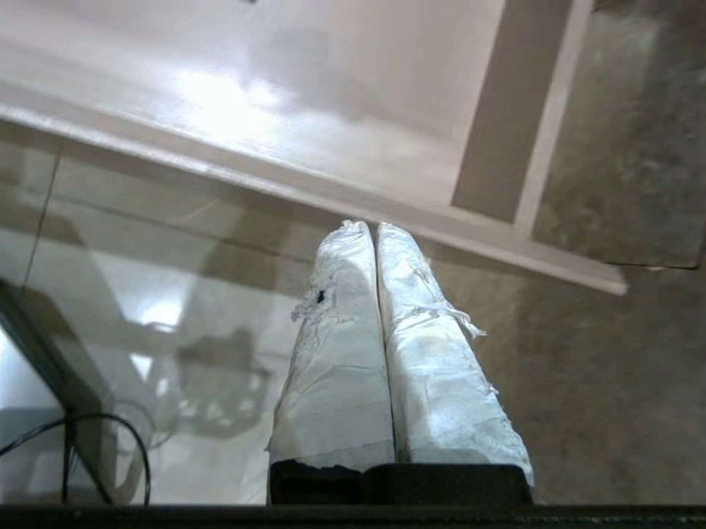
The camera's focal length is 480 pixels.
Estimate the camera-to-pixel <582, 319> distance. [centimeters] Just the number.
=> 46.6
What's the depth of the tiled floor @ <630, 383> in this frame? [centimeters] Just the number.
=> 40.0
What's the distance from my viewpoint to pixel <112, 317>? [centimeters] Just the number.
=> 64.6
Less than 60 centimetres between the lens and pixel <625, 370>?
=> Yes
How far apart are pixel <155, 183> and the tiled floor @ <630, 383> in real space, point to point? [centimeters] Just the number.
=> 60.7
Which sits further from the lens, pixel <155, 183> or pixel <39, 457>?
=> pixel <155, 183>
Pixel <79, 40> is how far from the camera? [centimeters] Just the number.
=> 39.5
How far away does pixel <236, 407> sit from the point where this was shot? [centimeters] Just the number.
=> 70.1
